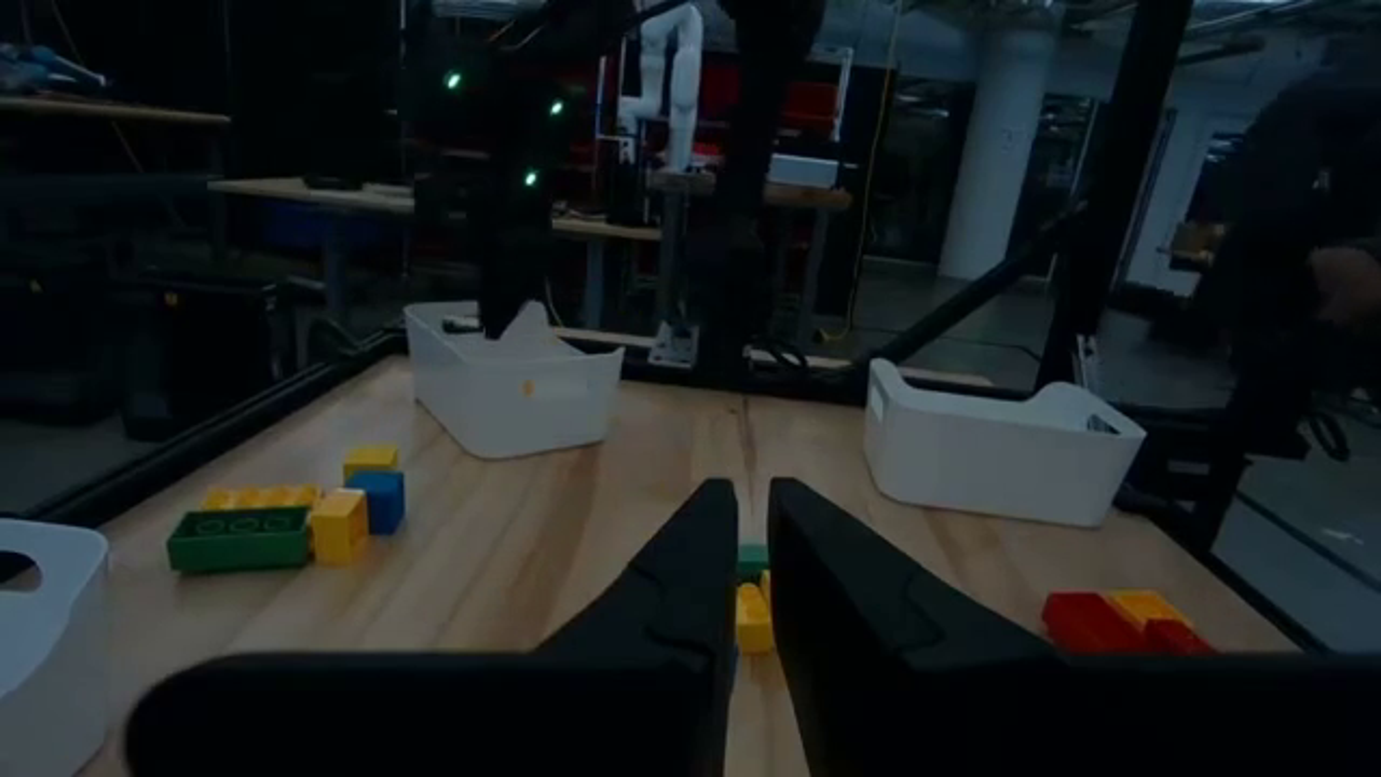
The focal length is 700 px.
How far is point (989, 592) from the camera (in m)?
0.443
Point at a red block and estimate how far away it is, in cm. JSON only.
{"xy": [1086, 626], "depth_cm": 37.9}
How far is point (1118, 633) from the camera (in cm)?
37.5
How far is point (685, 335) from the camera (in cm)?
85.8
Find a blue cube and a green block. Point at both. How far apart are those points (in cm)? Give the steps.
Blue cube: pixel (380, 484), depth ≈ 43.1 cm
Green block: pixel (227, 540), depth ≈ 37.1 cm
Gap in the image plane ≈ 6.1 cm
Depth gap = 43.1 − 37.1 = 6.0 cm
Straight-line distance = √(gap in the image plane² + depth gap²) = √(6.1² + 6.0²) = 8.6 cm
